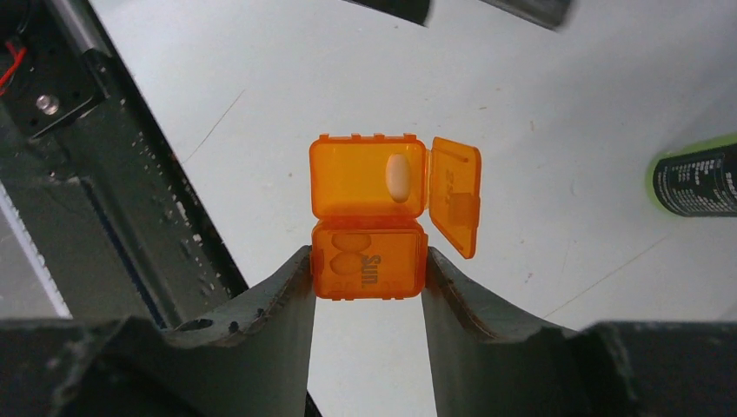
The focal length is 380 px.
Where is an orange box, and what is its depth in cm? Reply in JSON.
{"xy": [380, 177], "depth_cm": 12.4}
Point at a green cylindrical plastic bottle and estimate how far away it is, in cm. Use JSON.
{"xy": [692, 174], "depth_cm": 22.0}
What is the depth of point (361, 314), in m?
0.278
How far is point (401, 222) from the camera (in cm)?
12.7
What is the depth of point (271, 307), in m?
0.084
